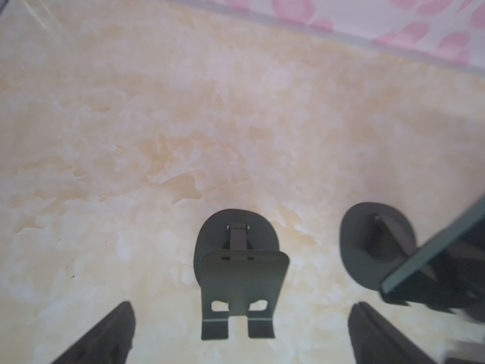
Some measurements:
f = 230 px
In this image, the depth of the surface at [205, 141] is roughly 0.248 m.
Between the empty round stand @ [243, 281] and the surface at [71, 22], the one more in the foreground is the empty round stand @ [243, 281].
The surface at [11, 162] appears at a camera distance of 0.228 m.
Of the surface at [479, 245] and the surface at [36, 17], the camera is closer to the surface at [479, 245].
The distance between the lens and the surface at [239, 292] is 0.161 m.
